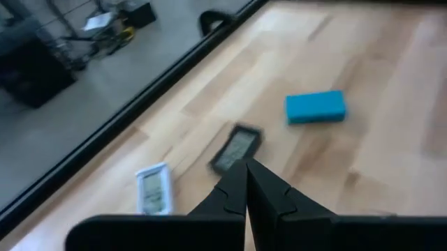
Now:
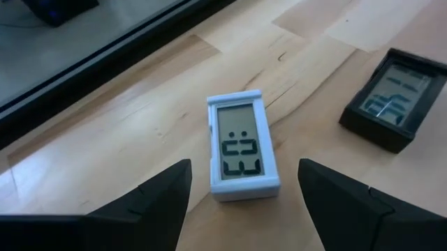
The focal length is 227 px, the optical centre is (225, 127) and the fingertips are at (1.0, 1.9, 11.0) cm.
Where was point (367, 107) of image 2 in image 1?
[220, 162]
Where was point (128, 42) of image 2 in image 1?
[94, 139]
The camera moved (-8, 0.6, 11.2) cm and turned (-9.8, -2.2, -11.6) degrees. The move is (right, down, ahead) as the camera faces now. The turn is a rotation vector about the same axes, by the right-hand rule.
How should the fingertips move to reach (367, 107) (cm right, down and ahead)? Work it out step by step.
In image 1: (220, 162)
Lens distortion: small
Without the rotation = (220, 162) rotated by (9.8, 2.2, 11.6) degrees = (226, 122)
Shift in x = 226 - 367 = -141 px
Pixels from centre = 226 - 225 = 1 px
Depth = (focal length * move right - pixels from centre * move ahead) / shift = (227 * (-8) - 1 * 11.2) / (-141) = (-1816 - 11.2) / (-141) = -1827.2 / (-141) = 13.0 cm
Right of the camera = (x - centre x) * depth / focal length = (367 - 225) * 13.0 / 227 = 8.1 cm
Down from the camera = (y - centre y) * depth / focal length = (107 - 127) * 13.0 / 227 = -1.1 cm
From the fingertips = (right, down, depth) - fingertips = (8.1, -1.1, 13.0) - (1.0, 1.9, 11.0) = (7.1, -3.0, 2.0) cm
Between the fingers? no
